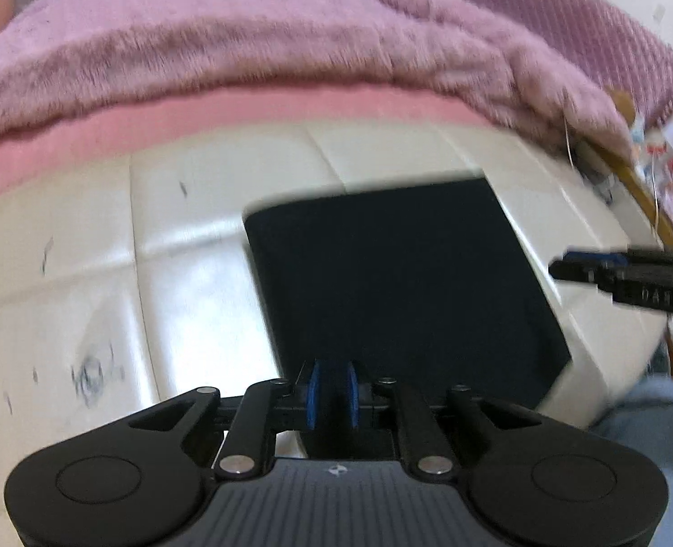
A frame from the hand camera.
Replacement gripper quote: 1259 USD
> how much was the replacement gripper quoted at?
1259 USD
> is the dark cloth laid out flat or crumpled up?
laid out flat
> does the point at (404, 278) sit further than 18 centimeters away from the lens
Yep.
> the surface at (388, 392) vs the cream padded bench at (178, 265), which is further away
The cream padded bench at (178, 265).
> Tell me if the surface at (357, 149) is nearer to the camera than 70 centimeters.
Yep.
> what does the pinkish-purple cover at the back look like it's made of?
soft, fuzzy plush fabric
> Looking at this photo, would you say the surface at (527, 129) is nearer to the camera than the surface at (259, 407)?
Nope.
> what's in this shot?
A dark piece of cloth lies on a cream padded surface with scuff marks, with fuzzy pinkish-purple bedding behind it and black grippers at the bottom and right edges.
